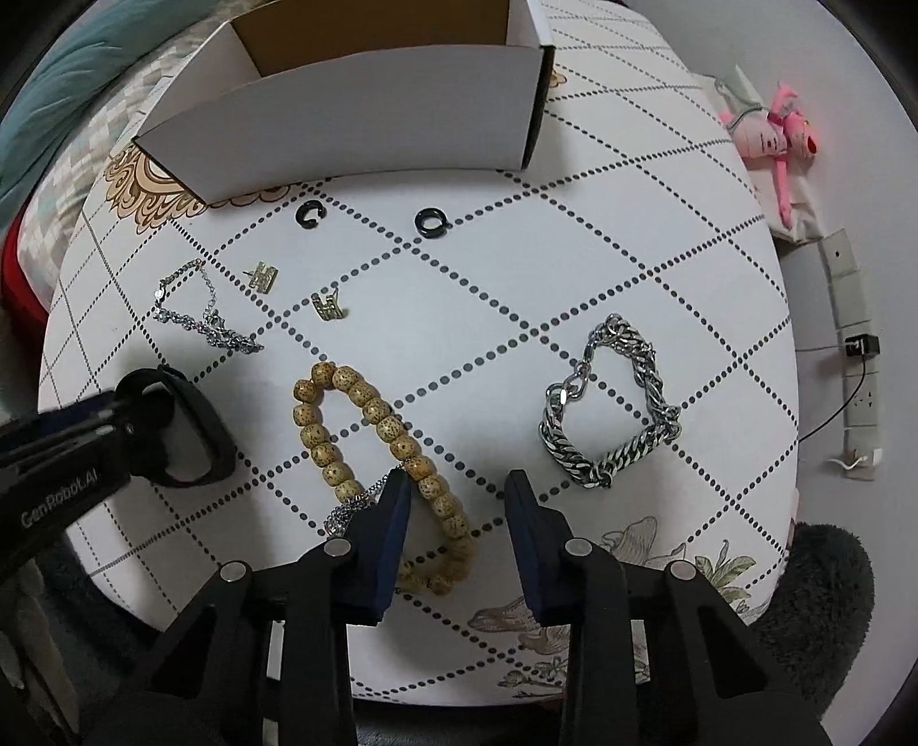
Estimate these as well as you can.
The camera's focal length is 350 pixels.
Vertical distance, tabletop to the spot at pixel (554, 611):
6.3 cm
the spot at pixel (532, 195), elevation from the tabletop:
0.0 cm
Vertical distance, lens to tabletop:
13.2 cm
